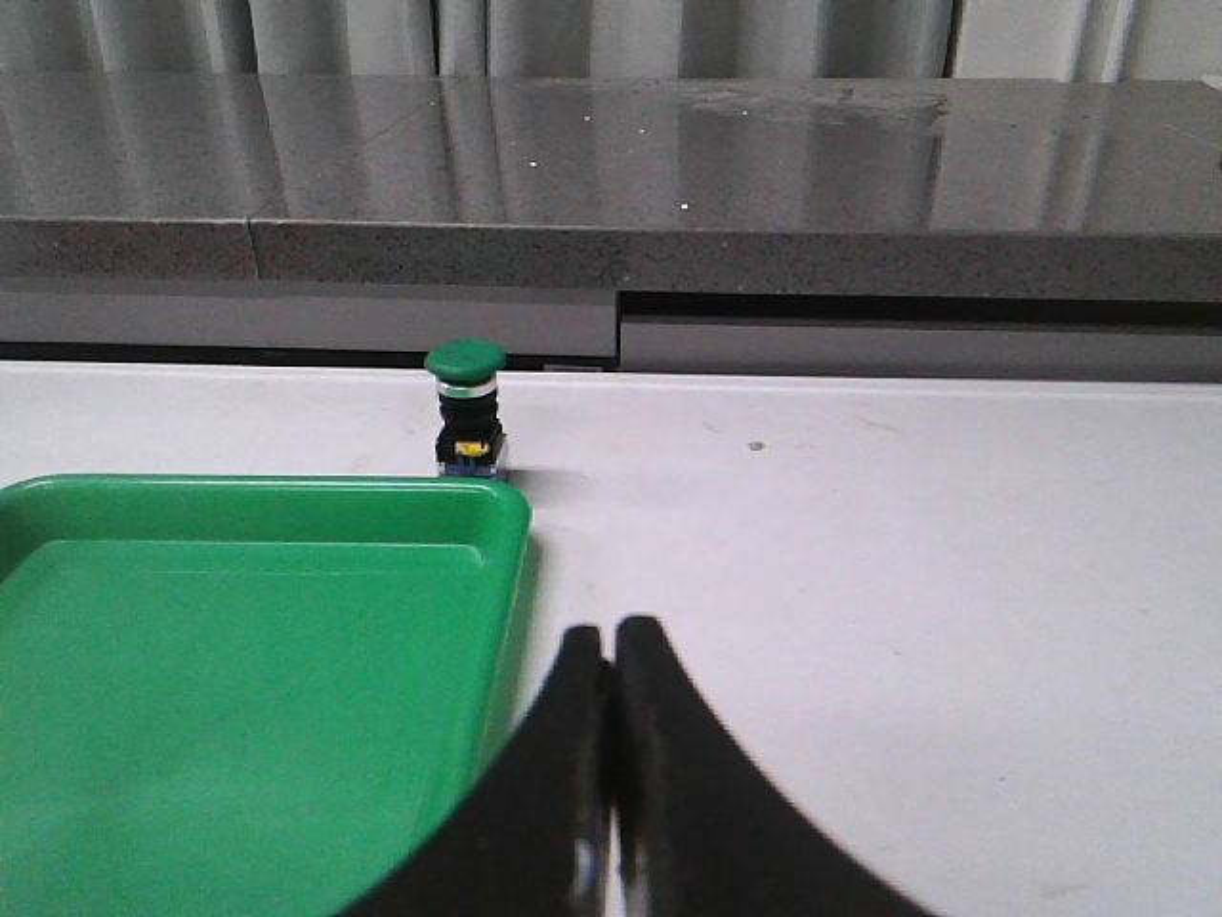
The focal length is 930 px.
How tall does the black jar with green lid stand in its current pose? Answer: 7.7 centimeters.
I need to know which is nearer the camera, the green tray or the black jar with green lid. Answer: The green tray.
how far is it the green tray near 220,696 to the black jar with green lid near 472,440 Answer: 15.7 centimeters.
